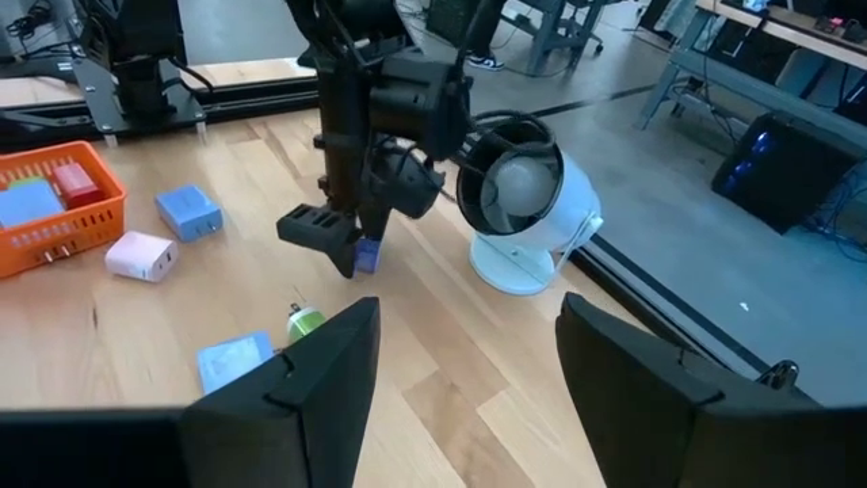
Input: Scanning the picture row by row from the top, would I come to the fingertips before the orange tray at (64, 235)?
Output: No.
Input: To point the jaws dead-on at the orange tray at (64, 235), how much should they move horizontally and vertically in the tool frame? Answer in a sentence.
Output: The gripper should go 34.4 cm to the left and 7.9 cm down.
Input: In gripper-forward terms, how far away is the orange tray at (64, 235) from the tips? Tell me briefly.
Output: 27.5 cm more.
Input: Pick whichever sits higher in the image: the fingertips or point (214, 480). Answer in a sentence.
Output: In the image, the fingertips appear higher than point (214, 480).
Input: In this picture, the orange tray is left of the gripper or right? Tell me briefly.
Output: The answer is left.
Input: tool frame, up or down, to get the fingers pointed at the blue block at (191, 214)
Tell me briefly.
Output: Go down.
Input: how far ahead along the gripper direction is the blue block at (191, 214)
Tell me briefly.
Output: Estimated 34.1 cm.
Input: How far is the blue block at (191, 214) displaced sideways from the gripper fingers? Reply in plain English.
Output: Roughly 26.1 cm to the left for the blue block at (191, 214).
